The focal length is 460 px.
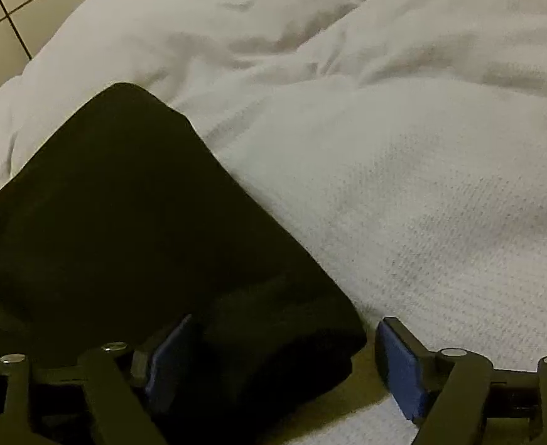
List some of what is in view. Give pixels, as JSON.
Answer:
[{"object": "white duvet", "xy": [515, 176]}]

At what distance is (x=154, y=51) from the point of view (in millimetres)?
393

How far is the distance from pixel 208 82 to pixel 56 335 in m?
0.254

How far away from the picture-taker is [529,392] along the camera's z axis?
3.07 inches

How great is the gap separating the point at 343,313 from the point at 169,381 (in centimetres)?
5.3

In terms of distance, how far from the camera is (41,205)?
0.231 m

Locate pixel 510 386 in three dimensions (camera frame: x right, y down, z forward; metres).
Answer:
(0.047, 0.032, 0.080)

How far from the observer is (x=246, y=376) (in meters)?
0.124

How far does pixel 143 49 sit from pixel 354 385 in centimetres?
36.6

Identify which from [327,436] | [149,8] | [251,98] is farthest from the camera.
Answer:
[149,8]

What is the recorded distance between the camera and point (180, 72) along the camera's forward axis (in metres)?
0.382

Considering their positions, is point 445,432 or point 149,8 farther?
point 149,8

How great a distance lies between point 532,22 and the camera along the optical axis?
0.199 m

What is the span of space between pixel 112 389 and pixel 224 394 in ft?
0.173

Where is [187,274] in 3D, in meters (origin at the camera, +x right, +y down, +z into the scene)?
(-0.032, 0.019, 0.173)

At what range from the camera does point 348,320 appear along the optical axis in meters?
0.130

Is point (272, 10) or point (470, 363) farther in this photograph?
point (272, 10)

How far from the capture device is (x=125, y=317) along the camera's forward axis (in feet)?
0.566
